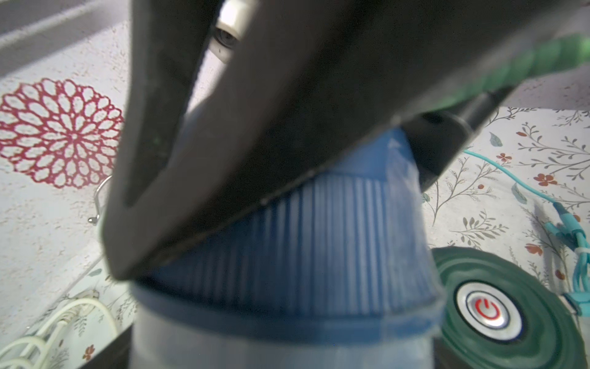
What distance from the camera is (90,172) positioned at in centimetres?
36.7

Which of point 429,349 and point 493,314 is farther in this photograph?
point 493,314

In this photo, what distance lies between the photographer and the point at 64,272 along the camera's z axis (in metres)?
0.370

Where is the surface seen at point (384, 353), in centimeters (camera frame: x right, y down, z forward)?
(3.2, 4.8, 6.2)

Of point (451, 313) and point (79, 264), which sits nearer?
point (451, 313)

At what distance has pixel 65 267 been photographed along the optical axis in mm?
370

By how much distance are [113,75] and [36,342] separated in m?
0.380

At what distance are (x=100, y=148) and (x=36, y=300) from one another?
0.869ft

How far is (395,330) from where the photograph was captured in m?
0.061

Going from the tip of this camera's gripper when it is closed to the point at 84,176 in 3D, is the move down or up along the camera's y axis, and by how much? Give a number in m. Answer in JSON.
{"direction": "up", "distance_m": 0.062}

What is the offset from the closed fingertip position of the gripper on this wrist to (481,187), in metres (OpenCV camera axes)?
(0.252, -0.045, 0.162)

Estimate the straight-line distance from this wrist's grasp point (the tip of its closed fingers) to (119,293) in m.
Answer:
0.347

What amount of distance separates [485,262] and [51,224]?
55.3 cm

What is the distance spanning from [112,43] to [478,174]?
1.933 feet

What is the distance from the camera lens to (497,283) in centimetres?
11.9

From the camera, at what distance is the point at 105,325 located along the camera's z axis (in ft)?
0.949

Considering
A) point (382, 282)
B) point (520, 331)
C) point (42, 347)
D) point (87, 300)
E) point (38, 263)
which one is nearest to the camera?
point (382, 282)

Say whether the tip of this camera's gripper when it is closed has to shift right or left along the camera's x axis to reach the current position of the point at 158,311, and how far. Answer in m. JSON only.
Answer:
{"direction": "left", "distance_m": 0.035}

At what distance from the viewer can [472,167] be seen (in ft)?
0.909

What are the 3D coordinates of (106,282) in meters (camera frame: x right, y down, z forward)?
(-0.283, 0.152, 0.335)

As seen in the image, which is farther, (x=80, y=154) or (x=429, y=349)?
(x=80, y=154)

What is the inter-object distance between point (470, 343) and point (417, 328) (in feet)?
0.251

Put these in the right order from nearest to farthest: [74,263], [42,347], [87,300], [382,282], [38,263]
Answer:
[382,282] → [42,347] → [87,300] → [38,263] → [74,263]

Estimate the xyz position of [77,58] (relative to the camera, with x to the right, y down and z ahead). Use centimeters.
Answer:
(-31.6, -18.2, 32.1)

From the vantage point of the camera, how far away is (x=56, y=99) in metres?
0.314

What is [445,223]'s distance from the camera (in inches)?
9.61

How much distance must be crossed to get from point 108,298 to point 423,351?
16.26 inches
